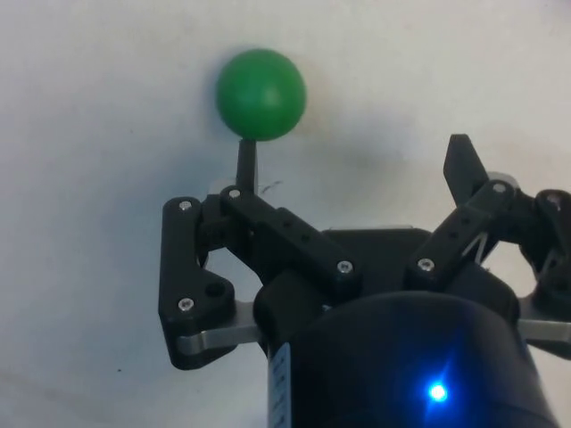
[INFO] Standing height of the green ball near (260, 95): 42 millimeters
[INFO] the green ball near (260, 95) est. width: 42 millimeters
